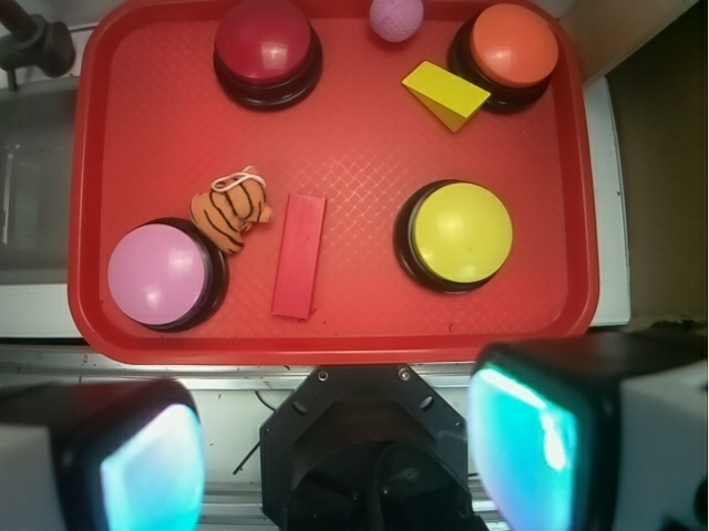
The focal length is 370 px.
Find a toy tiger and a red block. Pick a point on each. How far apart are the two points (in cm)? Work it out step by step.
Toy tiger: at (230, 207), depth ≈ 27.4 cm
Red block: at (299, 254), depth ≈ 28.3 cm
Offset across the image ≈ 6.2 cm
Depth offset = 28.3 − 27.4 = 0.9 cm
Total distance = √(offset across the image² + depth offset²) = √(6.2² + 0.9²) = 6.3 cm
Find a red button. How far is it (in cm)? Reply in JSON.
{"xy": [265, 42], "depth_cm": 27.0}
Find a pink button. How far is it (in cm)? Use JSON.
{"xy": [162, 276], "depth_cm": 25.9}
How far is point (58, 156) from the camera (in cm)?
31.6
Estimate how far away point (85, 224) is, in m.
0.285
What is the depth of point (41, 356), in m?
0.304
